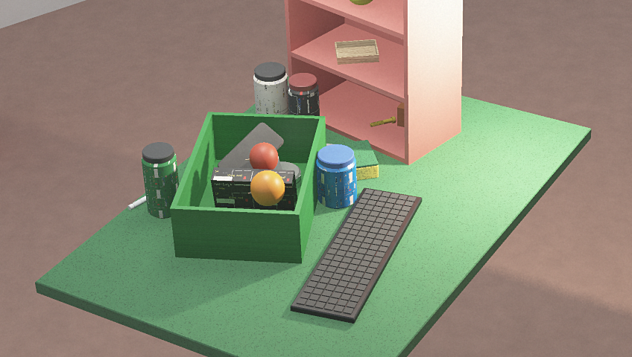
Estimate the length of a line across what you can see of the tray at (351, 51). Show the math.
Real size ≈ 9.5 cm
Endpoints: (336, 53), (377, 50)
Size in pixels = √((377 - 336)² + (53 - 50)²) = 41 px
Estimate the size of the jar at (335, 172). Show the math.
Real size ≈ 13.5 cm
Endpoints: (335, 144), (337, 208)
Size in pixels = √((337 - 335)² + (208 - 144)²) = 64 px
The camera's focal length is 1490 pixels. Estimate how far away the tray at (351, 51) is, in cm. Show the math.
Distance from the camera = focal length · real size / size in pixels = 1490 · 9.5 / 41 = 345.2 cm
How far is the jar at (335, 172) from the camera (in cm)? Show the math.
Distance from the camera = focal length · real size / size in pixels = 1490 · 13.5 / 64 = 314.3 cm
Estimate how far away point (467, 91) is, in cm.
533.5
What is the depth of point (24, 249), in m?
4.618
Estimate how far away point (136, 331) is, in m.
4.254
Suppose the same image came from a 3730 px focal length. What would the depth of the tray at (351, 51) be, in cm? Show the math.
Distance from the camera = focal length · real size / size in pixels = 3730 · 9.5 / 41 = 864.3 cm
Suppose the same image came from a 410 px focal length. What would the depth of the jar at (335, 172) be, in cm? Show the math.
Distance from the camera = focal length · real size / size in pixels = 410 · 13.5 / 64 = 86.5 cm
